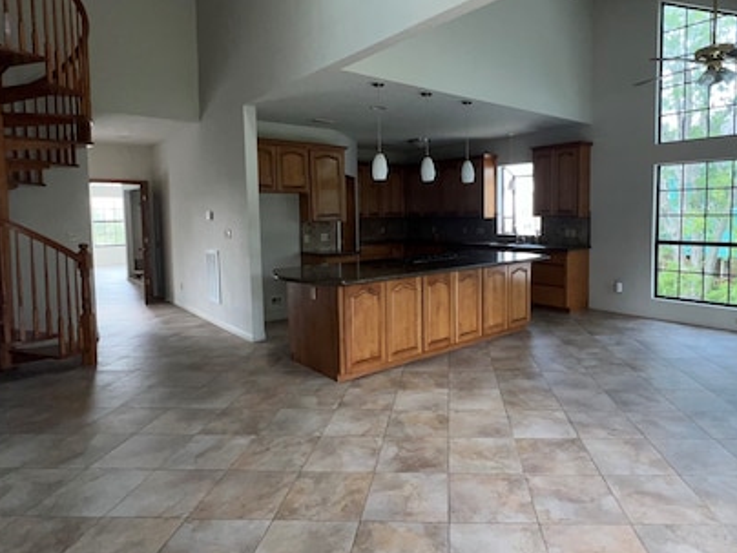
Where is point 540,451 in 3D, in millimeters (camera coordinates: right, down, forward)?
(1053, 1043, 2880)

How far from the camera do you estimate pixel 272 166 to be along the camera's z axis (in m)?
6.36

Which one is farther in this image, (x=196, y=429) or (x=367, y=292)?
(x=367, y=292)

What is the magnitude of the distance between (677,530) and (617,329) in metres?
3.94

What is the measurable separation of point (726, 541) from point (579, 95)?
5.77m

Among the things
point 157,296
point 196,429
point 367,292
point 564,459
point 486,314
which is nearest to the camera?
point 564,459

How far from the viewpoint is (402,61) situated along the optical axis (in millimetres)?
4290

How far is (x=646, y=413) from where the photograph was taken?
3.30m

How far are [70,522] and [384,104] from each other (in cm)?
448

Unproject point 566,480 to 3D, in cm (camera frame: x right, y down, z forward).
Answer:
(107, 109, 256)

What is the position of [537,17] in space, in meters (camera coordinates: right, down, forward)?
(2.09, -3.20, 5.58)

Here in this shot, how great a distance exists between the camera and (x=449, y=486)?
2595mm

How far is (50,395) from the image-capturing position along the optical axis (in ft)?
14.5

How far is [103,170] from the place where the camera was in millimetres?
8310

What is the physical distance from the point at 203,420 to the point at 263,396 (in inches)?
20.4

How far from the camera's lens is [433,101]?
5.19m

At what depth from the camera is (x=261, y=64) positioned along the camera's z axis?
490cm

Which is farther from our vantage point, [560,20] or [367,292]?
[560,20]

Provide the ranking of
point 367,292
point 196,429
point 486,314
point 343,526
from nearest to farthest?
1. point 343,526
2. point 196,429
3. point 367,292
4. point 486,314

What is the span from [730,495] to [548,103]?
4863mm

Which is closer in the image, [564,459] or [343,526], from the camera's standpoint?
[343,526]

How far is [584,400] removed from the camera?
359cm

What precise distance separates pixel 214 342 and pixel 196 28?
390cm
